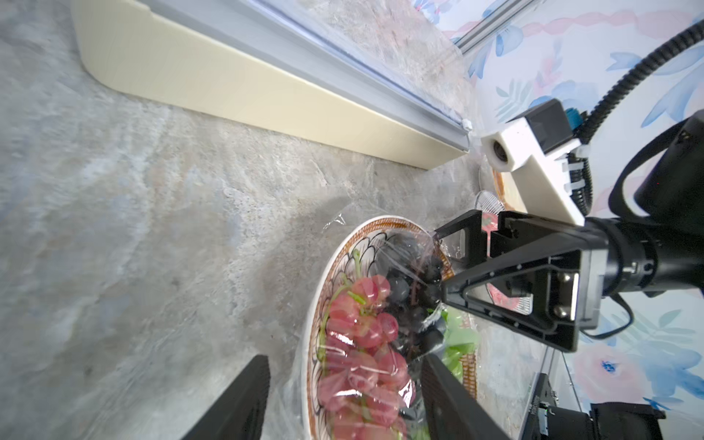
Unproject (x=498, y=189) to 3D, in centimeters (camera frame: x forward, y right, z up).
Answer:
(45.0, 27.7, 5.9)

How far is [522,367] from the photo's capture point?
0.43 m

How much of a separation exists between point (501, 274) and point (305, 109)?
6.45 inches

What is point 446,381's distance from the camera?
77 mm

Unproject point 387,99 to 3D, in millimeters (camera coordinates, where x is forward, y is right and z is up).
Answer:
(204, 34, 97)

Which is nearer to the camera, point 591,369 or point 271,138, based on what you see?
point 271,138

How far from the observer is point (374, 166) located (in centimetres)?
27.0

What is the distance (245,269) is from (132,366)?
64mm

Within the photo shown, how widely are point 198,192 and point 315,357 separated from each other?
111 millimetres

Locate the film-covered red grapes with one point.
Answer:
(365, 365)

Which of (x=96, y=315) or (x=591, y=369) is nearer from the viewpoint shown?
(x=96, y=315)

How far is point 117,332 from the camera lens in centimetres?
11.0

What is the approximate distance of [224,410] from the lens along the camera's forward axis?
0.07 metres

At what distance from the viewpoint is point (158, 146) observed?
0.448 ft

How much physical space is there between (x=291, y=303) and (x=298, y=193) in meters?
0.08

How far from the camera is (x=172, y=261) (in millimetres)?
129

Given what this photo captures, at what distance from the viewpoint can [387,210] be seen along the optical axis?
0.877 ft

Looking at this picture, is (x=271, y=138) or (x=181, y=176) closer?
(x=181, y=176)
